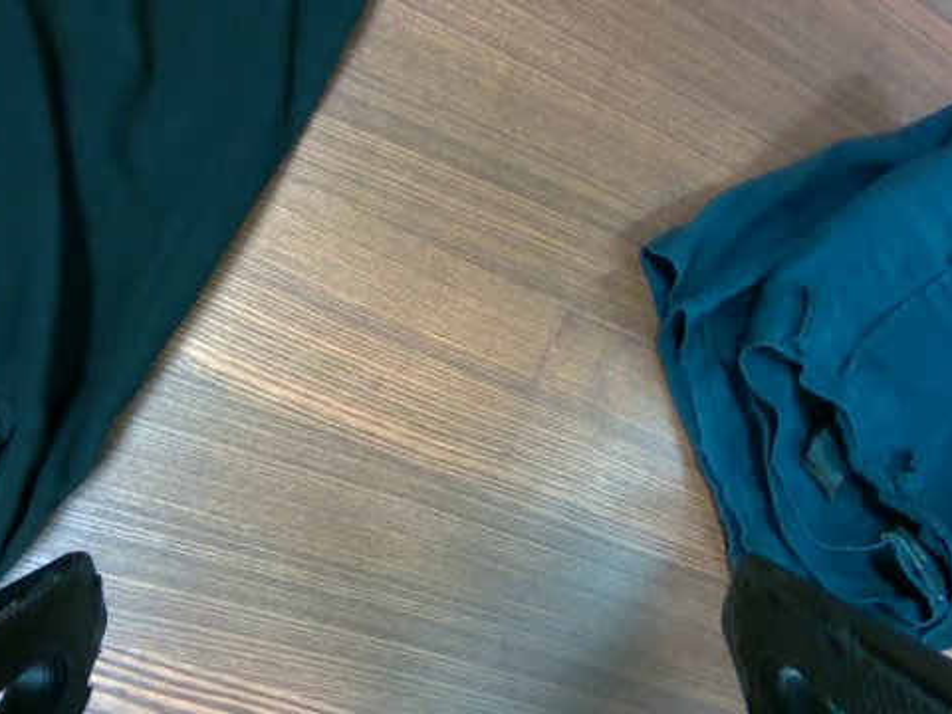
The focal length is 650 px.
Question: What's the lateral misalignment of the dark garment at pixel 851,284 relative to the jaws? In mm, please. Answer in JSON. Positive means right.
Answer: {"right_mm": 213}

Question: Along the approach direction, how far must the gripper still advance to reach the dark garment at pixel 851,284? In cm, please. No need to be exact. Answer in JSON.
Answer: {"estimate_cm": 23}

